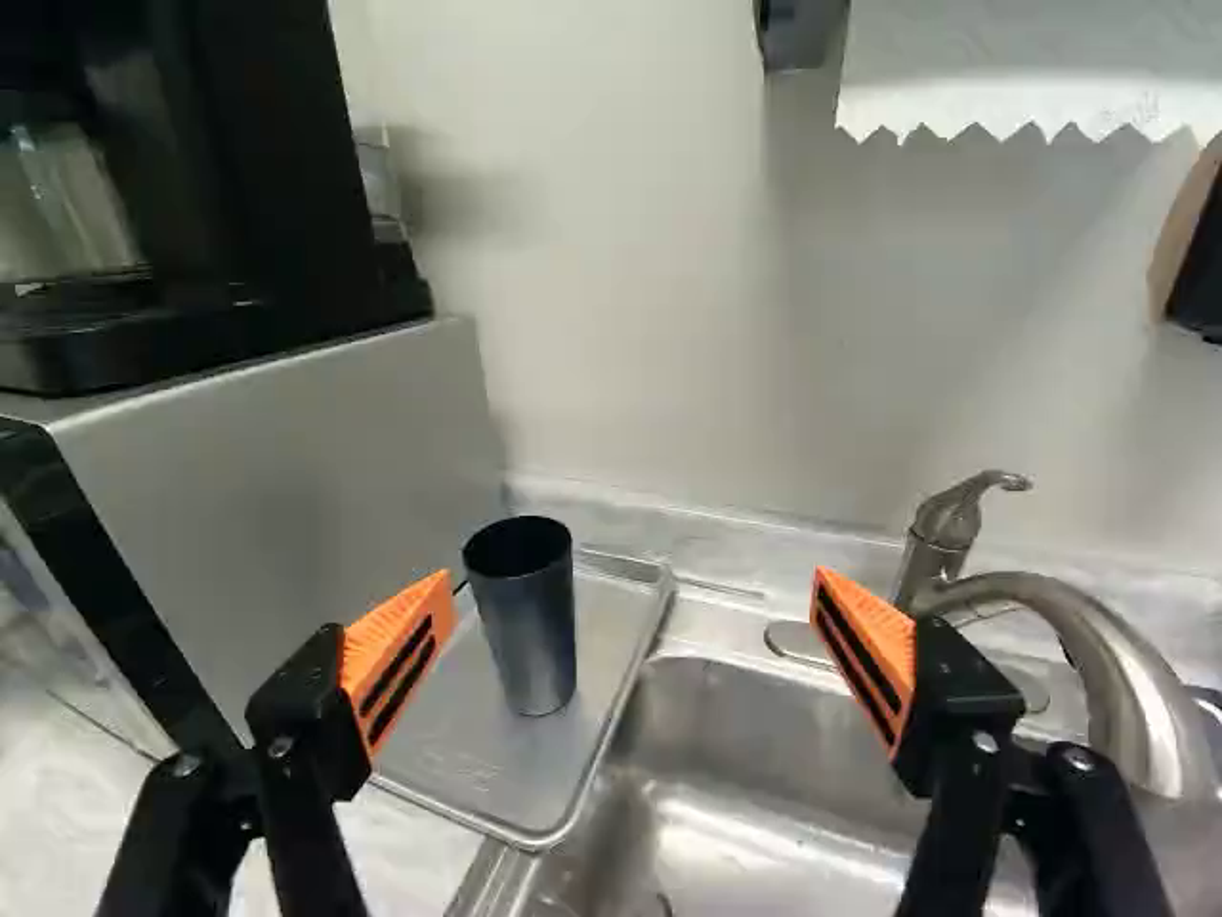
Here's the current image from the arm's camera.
Let's figure out how wide the tall dark blue-grey cup is. Use centimetres. Around 7.4cm across.
For this photo, is the silver-sided microwave or the shallow rectangular metal tray closer to the camera? It's the silver-sided microwave.
ok so the tall dark blue-grey cup and the curved brushed-metal faucet, which one is further away from the camera in this shot I'd go with the tall dark blue-grey cup.
